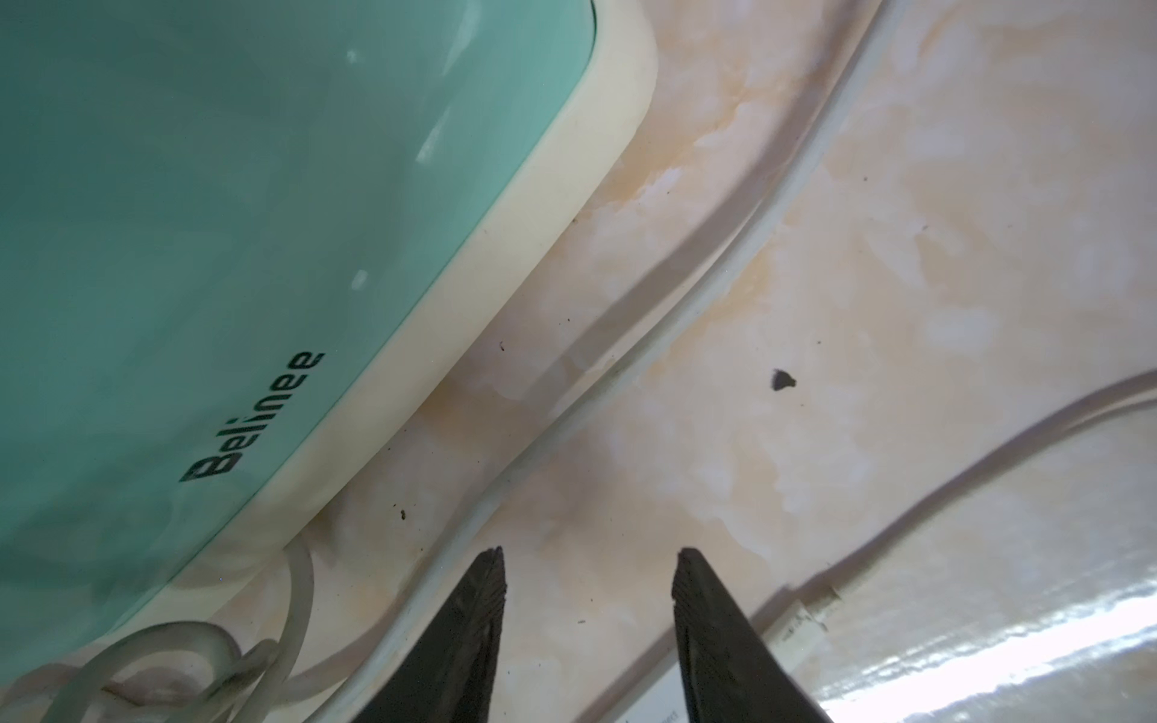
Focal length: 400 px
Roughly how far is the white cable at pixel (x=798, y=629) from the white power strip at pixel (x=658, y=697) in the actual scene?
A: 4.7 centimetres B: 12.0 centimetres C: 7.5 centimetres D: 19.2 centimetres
A
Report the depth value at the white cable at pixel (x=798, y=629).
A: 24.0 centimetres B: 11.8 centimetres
B
